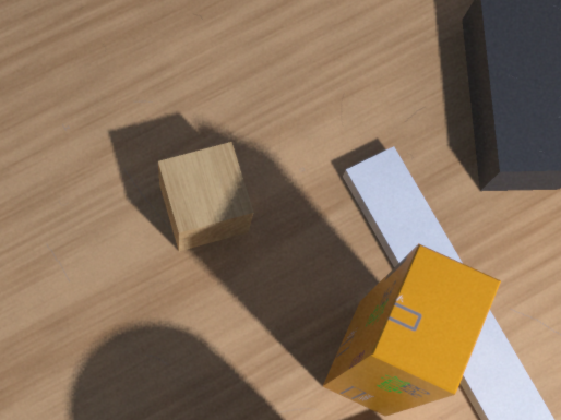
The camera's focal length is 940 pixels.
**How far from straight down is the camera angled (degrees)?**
~17 degrees.

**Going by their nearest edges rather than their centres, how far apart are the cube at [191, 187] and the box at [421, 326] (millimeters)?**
~72mm.

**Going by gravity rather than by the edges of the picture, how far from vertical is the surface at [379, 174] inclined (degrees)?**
~90 degrees.

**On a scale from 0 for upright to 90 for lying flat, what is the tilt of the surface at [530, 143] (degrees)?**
~90 degrees.

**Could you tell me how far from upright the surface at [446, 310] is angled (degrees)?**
~90 degrees.

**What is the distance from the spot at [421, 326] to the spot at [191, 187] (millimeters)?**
~157mm.

